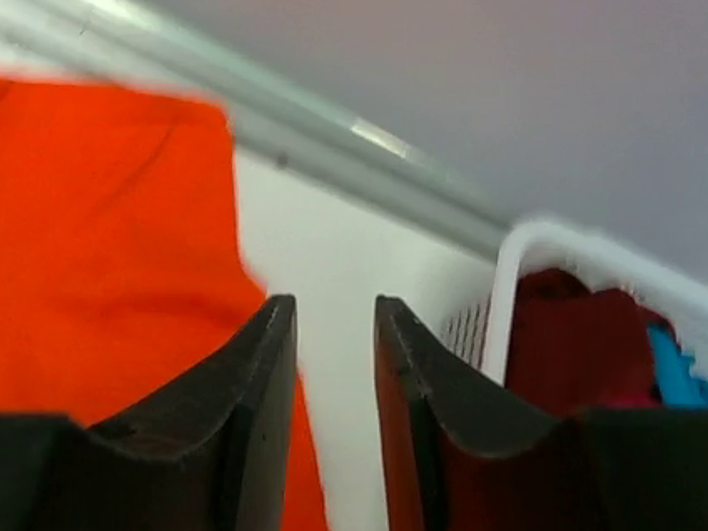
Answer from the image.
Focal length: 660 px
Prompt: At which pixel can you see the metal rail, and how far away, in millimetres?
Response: (308, 142), 437 millimetres

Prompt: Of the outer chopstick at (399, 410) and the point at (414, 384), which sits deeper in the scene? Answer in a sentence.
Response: I can't answer that: there isn't an outer chopstick in the photo.

